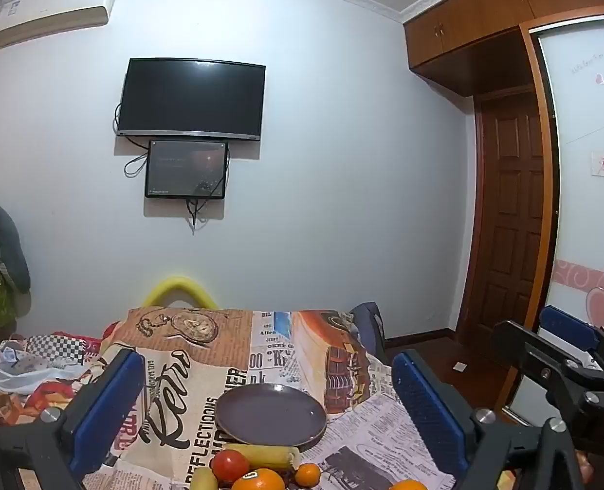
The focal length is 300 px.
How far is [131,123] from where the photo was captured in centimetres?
119.8

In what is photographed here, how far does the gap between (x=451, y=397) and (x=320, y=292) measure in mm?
1711

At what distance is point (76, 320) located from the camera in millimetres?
1248

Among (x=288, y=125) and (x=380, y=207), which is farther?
(x=380, y=207)

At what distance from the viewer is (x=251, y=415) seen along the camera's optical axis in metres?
0.459

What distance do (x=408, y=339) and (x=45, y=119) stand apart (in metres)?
2.807

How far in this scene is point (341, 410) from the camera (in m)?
0.506

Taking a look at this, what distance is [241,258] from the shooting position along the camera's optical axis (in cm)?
157.0

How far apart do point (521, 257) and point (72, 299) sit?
2835 millimetres

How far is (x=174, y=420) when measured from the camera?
0.405 meters

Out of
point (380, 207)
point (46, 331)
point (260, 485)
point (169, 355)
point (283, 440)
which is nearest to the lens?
point (260, 485)

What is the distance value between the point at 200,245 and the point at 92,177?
0.688 m

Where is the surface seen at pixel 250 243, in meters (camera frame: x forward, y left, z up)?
(1.579, 0.271, 0.010)

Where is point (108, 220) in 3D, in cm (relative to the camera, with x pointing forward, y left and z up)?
(128.0, 96.4, 13.8)

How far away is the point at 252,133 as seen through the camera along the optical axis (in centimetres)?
144.0

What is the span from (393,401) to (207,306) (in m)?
1.194

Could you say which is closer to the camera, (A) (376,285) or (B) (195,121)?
(B) (195,121)

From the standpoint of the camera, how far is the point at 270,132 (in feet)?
5.050

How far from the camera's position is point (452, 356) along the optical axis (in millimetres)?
1957

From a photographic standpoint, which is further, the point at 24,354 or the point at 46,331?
the point at 46,331

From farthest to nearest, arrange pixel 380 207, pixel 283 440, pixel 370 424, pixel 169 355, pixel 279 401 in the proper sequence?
pixel 380 207
pixel 169 355
pixel 279 401
pixel 370 424
pixel 283 440

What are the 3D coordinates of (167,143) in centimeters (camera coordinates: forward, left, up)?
(127.8, 63.3, 50.3)

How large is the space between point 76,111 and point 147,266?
37.42 inches
